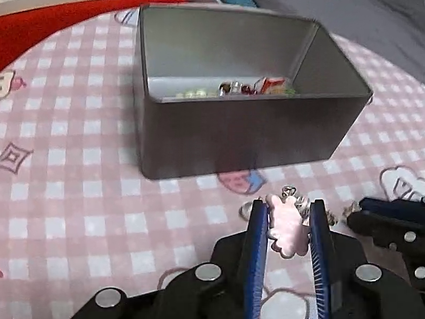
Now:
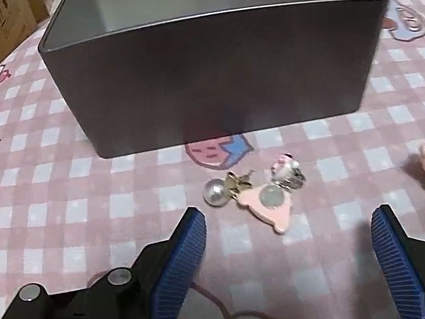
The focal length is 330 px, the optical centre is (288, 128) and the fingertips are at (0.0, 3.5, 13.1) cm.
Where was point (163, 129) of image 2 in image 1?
[198, 161]
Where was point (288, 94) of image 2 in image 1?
[286, 145]
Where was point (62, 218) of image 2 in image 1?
[122, 229]
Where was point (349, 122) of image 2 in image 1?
[324, 166]
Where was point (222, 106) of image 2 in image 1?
[244, 150]
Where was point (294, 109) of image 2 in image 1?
[289, 155]
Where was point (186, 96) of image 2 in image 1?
[220, 141]
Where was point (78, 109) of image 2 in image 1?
[145, 145]
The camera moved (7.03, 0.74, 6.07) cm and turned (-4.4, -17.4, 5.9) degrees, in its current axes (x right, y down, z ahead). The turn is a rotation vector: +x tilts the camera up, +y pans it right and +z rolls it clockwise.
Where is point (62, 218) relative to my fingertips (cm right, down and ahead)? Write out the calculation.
Match in image 1: (122, 229)
Lens distortion: too large to triangulate
Estimated depth ≈ 12.1 cm
Right of the camera ≈ -10.4 cm
Down from the camera ≈ 4.2 cm
From the fingertips = (right, down, depth) - fingertips = (-10.4, 4.2, 12.1) - (0.0, 3.5, 13.1) = (-10.4, 0.7, -1.0) cm
Between the fingers? no
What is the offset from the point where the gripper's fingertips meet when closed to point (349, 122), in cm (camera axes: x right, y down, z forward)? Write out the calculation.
Match in image 1: (324, 166)
Lens distortion: small
Corrected for the turn = (324, 166) rotated by (4.4, 17.4, -5.9) degrees = (435, 133)
Shift in x = 435 - 349 = 86 px
Pixels from centre = 435 - 288 = 147 px
Depth = (focal length · move right - pixels from centre · move ahead) / shift = (330 · 7.03 - 147 · 6.07) / 86 = (2319.9 - 892.29) / 86 = 1427.61 / 86 = 16.6 cm
Right of the camera = (x - centre x) · depth / focal length = (349 - 288) · 16.6 / 330 = 3.1 cm
Down from the camera = (y - centre y) · depth / focal length = (122 - 128) · 16.6 / 330 = -0.3 cm
From the fingertips = (right, down, depth) - fingertips = (3.1, -0.3, 16.6) - (0.0, 3.5, 13.1) = (3.1, -3.8, 3.5) cm
Between the fingers? no
